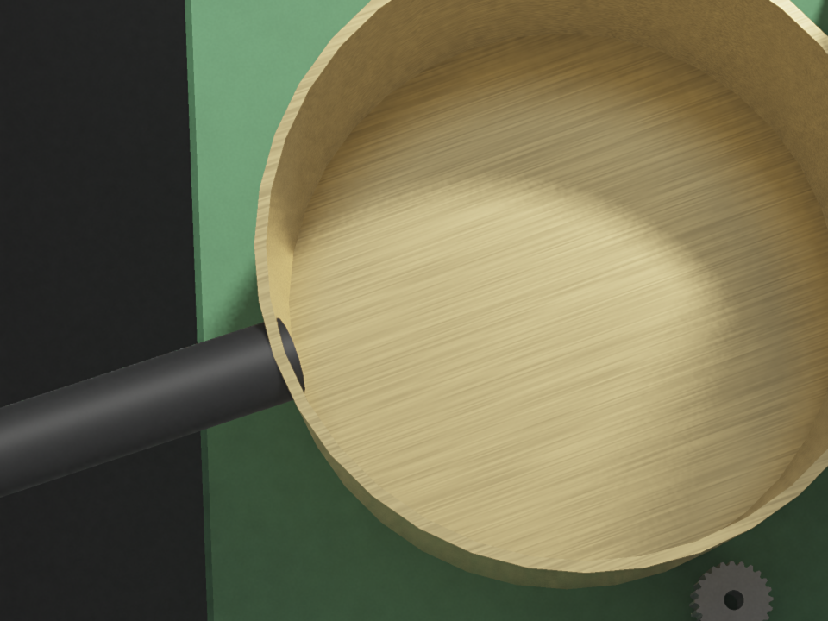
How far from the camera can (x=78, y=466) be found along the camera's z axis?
780 millimetres

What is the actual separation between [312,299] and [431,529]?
122 mm

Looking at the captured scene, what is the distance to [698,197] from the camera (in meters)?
0.887

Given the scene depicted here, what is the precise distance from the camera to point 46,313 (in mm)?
1540

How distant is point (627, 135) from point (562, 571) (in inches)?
6.36

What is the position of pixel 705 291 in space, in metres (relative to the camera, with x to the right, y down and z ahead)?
(0.084, -0.006, 0.883)

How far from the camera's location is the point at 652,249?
2.903ft

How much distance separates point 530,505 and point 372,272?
8.1cm

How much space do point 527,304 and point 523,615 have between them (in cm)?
8.9

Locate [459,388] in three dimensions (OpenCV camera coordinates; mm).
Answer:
(13, 22, 878)

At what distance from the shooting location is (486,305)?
0.882 meters

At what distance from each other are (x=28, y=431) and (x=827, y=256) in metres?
0.248

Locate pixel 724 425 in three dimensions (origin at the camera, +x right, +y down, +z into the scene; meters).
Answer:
(0.089, 0.033, 0.877)

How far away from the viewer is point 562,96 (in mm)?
892

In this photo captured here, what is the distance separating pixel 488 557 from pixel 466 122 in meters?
0.161

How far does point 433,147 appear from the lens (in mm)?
889

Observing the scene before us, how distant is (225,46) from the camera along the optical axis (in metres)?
0.898

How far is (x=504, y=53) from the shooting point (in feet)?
2.933
